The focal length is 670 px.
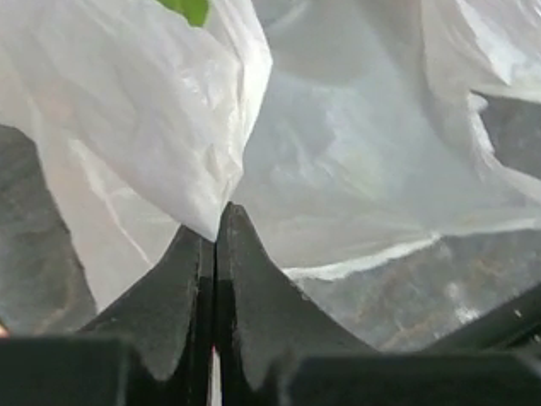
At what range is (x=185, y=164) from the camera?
136 millimetres

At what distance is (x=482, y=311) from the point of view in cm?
55.0

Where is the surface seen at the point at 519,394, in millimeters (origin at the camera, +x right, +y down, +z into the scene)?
(12, 9, 34)

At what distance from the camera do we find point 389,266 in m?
0.522

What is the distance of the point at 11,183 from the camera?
423mm

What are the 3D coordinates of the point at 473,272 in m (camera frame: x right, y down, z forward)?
(0.160, 0.053, 0.549)

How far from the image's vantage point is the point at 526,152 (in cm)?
57.5

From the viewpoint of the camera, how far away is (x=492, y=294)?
55.5 centimetres

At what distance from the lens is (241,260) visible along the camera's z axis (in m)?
0.112

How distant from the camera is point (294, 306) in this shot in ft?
0.306

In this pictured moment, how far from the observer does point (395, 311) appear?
52.2 cm

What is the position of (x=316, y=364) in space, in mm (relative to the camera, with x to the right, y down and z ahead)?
(2, 8, 36)
